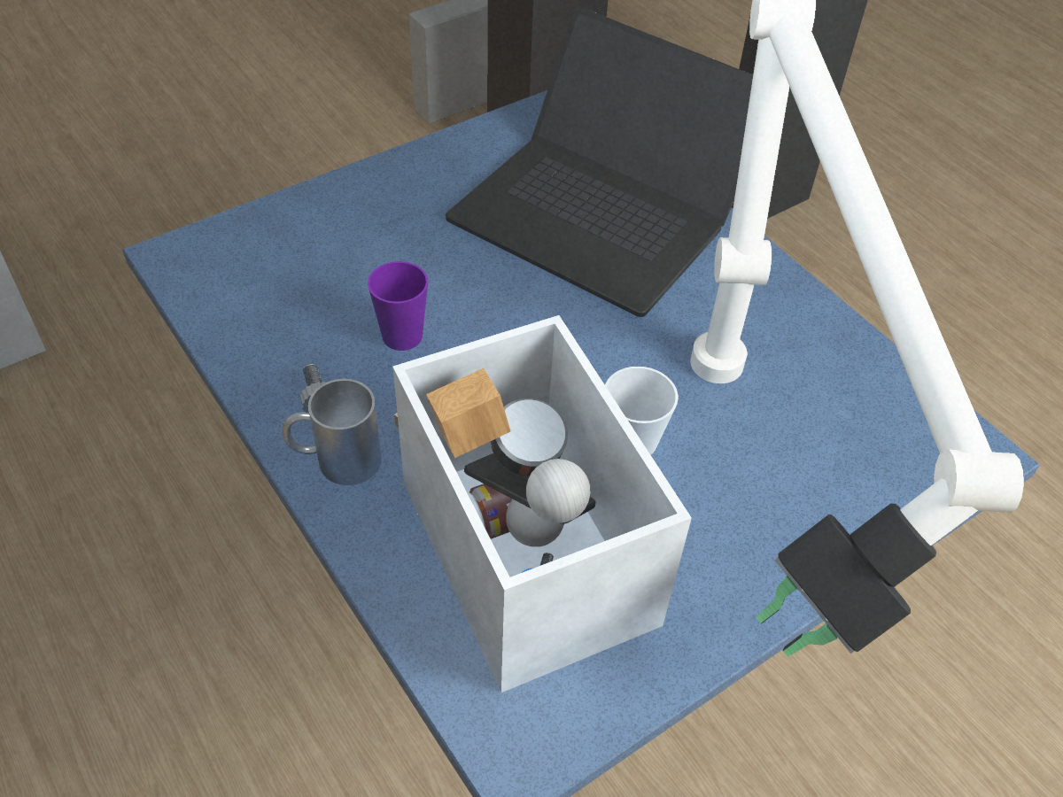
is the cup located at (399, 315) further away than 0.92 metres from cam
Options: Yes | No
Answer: Yes
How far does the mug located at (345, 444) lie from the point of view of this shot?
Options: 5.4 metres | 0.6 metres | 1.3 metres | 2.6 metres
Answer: 1.3 metres
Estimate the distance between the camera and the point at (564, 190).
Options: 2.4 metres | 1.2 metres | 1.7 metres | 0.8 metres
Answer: 1.7 metres
